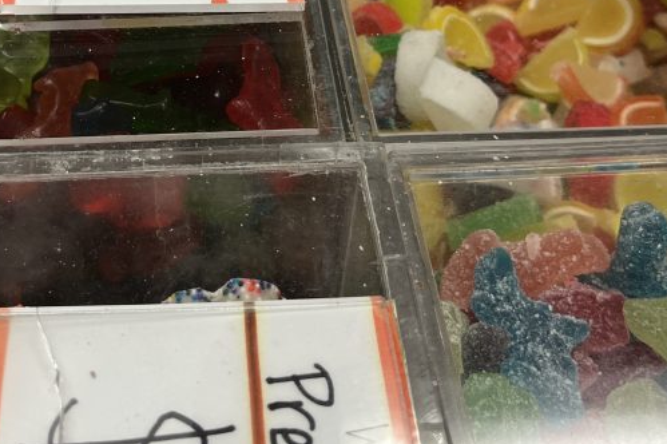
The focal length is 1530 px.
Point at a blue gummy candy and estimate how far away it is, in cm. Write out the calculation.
Pixel: (531, 336)
Edges: (483, 257), (578, 416)
Size in pixels = sqrt((578 - 483)**2 + (416 - 257)**2) = 185 px
True size ~ 4.7 cm
Distance = focal length * true size / size in pixels = 1530 * 4.7 / 185 = 38.9 cm
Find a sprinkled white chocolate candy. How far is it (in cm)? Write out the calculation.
Pixel: (227, 293)
Edges: (165, 301), (277, 286)
Size in pixels = sqrt((277 - 165)**2 + (301 - 286)**2) = 113 px
True size ~ 3.0 cm
Distance = focal length * true size / size in pixels = 1530 * 3.0 / 113 = 40.6 cm
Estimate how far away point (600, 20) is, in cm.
50.3
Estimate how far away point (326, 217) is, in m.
0.42
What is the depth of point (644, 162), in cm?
42.7
